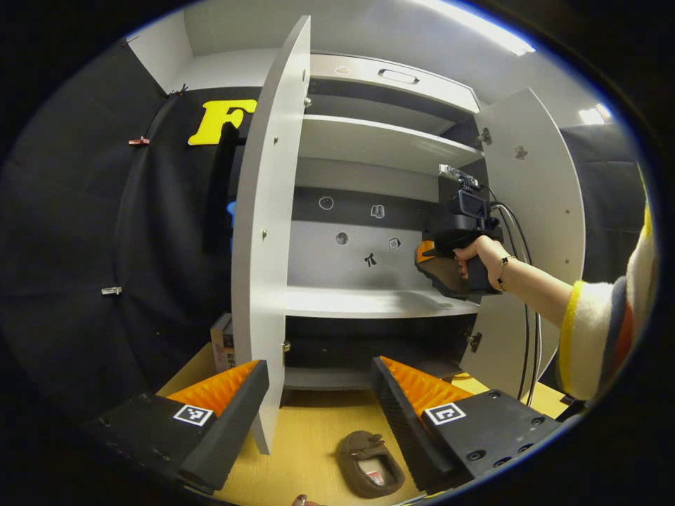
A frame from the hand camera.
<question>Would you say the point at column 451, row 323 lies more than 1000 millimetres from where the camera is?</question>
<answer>Nope</answer>
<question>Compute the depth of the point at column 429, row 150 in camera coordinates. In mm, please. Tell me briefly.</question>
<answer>In camera coordinates, the point at column 429, row 150 has a depth of 529 millimetres.</answer>
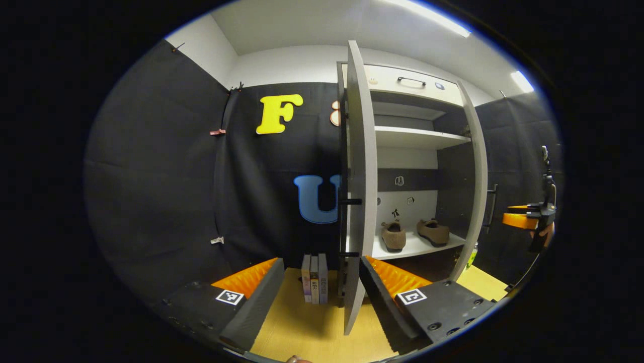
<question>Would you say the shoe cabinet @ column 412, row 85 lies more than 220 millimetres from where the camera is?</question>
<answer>Yep</answer>
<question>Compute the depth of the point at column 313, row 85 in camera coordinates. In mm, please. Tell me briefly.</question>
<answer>In camera coordinates, the point at column 313, row 85 has a depth of 971 millimetres.</answer>
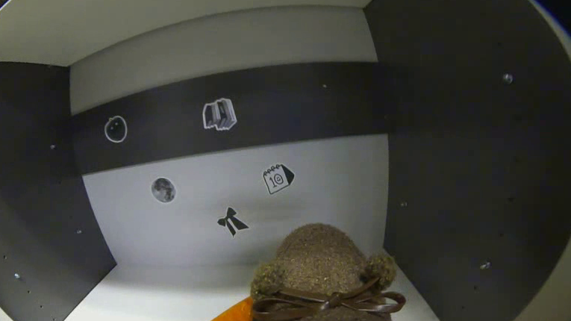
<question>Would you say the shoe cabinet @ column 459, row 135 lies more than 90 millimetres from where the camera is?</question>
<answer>Yep</answer>
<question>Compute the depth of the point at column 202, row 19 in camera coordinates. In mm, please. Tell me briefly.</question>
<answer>In camera coordinates, the point at column 202, row 19 has a depth of 282 millimetres.</answer>
